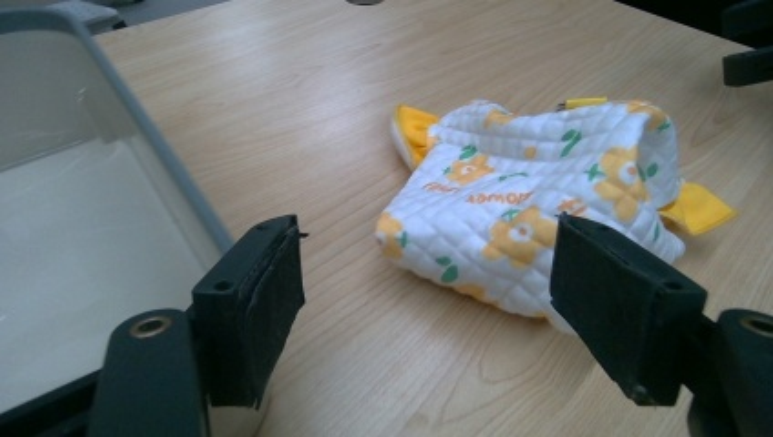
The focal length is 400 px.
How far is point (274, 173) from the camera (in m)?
0.271
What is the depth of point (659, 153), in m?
0.190
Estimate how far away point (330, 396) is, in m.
0.178
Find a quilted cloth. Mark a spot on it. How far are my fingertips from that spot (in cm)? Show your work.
Where the fingertips would meet: pixel (420, 244), depth ≈ 11.4 cm
Quilted cloth: pixel (513, 168), depth ≈ 21.2 cm
Ahead = object depth − fingertip depth = 21.2 − 11.4 = 9.8 cm
Right of the fingertips ≈ 5.8 cm
Down from the fingertips ≈ -3.4 cm
Distance = √(ahead² + right² + down²) = √(9.8² + 5.8² + (-3.4)²) = 11.9 cm
